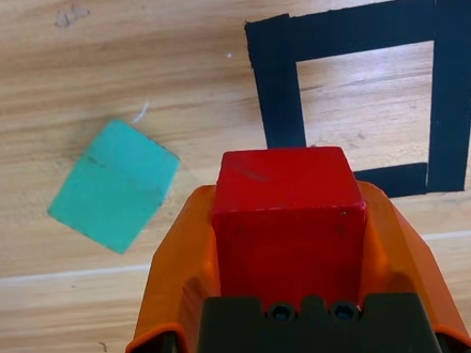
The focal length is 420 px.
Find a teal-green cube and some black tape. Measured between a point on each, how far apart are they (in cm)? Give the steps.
Teal-green cube: pixel (115, 188), depth ≈ 18.3 cm
Black tape: pixel (445, 17), depth ≈ 18.3 cm
Gap across the image ≈ 16.2 cm
Depth gap = 18.3 − 18.3 = 0.0 cm
Total distance = √(gap across the image² + depth gap²) = √(16.2² + 0.0²) = 16.2 cm
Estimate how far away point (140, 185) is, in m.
0.18
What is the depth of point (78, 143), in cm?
21.9
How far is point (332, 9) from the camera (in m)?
0.18
